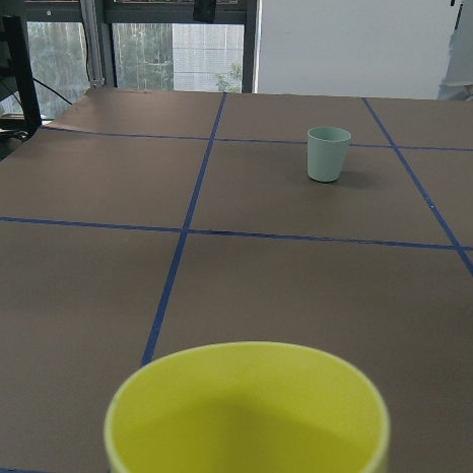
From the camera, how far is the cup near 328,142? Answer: roughly 822 mm
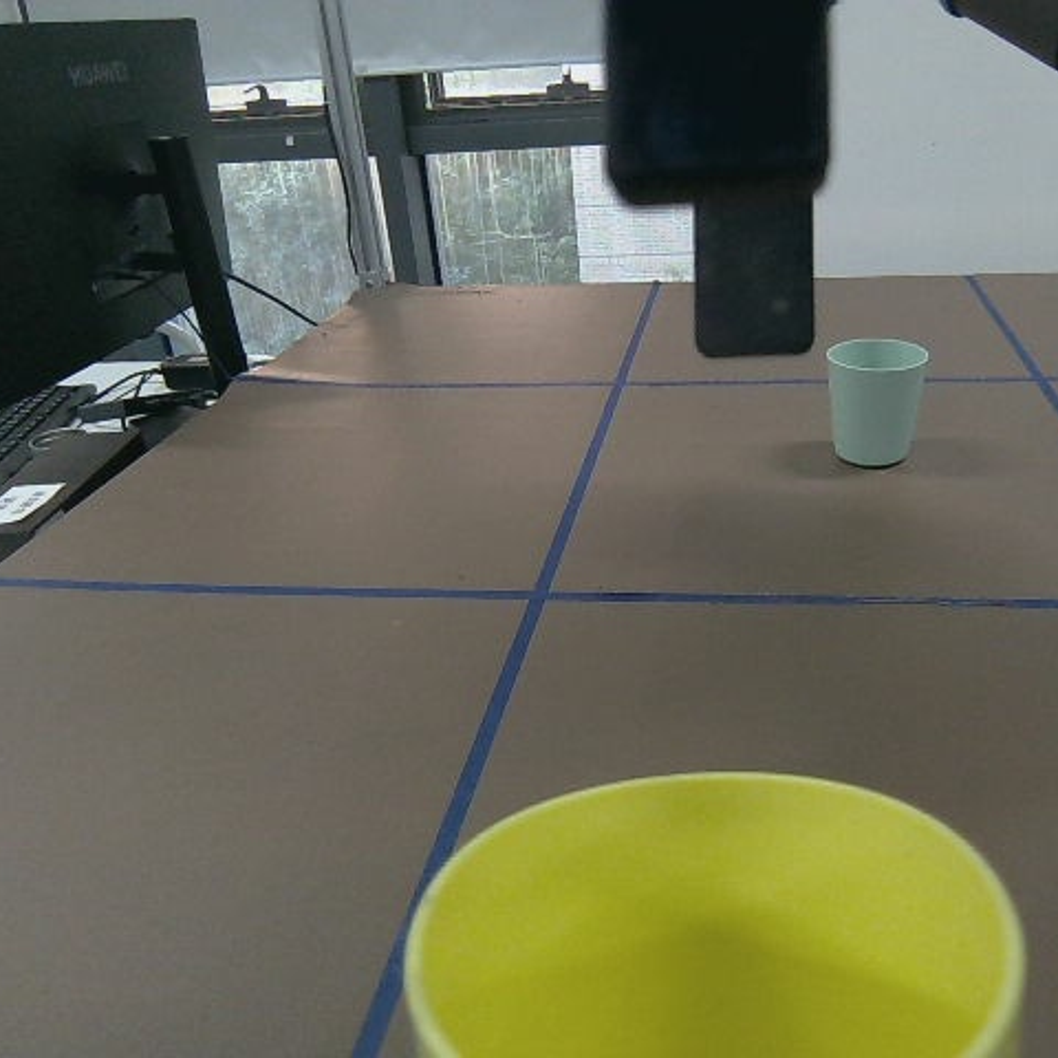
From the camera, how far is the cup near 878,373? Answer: roughly 765 mm
